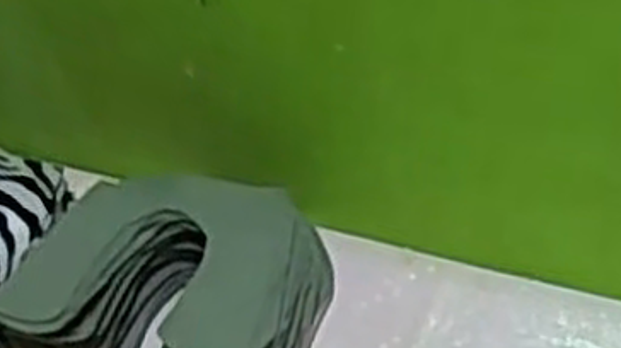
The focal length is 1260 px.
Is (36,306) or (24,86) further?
(24,86)

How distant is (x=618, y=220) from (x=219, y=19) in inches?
10.43

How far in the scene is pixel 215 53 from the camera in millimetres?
771

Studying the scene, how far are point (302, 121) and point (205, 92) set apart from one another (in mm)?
68

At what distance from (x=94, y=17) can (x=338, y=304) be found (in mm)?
241

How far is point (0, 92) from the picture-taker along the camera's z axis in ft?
3.06

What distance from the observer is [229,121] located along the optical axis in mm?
812

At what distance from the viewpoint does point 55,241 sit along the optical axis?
2.557 feet

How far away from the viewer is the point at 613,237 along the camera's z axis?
29.31 inches

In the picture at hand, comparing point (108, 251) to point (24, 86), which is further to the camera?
point (24, 86)

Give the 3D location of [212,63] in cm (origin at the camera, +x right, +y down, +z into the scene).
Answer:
(-6.1, -6.8, 78.1)

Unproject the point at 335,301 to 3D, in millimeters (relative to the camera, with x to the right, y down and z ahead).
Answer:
(16, 80, 787)

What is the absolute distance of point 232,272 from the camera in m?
0.73

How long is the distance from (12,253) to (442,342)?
0.28 m

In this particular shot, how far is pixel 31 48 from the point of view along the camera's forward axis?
87.4 centimetres

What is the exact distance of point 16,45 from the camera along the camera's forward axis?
0.88 metres

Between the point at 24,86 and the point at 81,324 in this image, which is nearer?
the point at 81,324

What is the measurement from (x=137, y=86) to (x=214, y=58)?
0.265 feet

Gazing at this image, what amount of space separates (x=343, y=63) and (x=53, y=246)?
8.30 inches

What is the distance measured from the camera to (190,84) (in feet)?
2.64

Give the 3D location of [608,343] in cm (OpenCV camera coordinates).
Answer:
(17.6, 10.1, 74.2)
